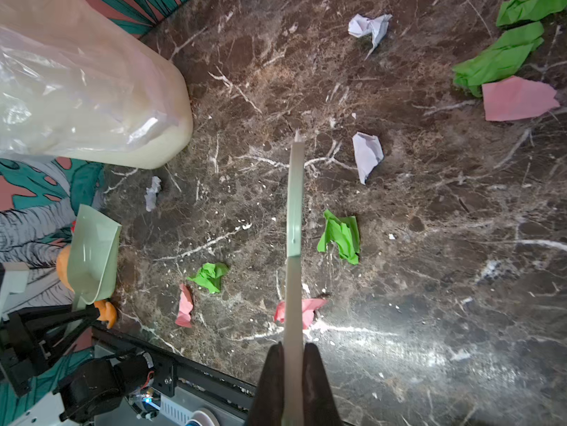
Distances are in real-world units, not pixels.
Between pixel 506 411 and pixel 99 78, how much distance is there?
23.18 inches

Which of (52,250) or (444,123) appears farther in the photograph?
(52,250)

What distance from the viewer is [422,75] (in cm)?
28.0

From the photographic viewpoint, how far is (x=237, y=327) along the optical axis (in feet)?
1.367

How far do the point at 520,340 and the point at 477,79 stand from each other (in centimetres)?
24.4

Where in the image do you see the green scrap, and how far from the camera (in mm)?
[341,236], 306 mm

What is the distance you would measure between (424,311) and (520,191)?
0.487ft

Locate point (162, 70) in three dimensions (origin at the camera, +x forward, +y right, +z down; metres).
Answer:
(0.457, -0.223, -0.246)

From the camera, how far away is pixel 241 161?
0.428 m

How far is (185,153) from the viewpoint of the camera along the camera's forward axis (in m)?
0.518

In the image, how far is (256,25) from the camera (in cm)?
42.5

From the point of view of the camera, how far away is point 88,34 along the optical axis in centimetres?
34.9

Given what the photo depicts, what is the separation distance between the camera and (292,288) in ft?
0.344

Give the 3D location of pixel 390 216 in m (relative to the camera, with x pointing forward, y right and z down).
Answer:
(0.290, 0.132, 0.005)

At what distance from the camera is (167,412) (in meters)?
0.508

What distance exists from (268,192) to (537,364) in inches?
14.10

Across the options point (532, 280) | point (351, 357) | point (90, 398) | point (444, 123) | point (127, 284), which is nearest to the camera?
point (532, 280)

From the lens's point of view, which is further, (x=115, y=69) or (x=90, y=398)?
(x=90, y=398)
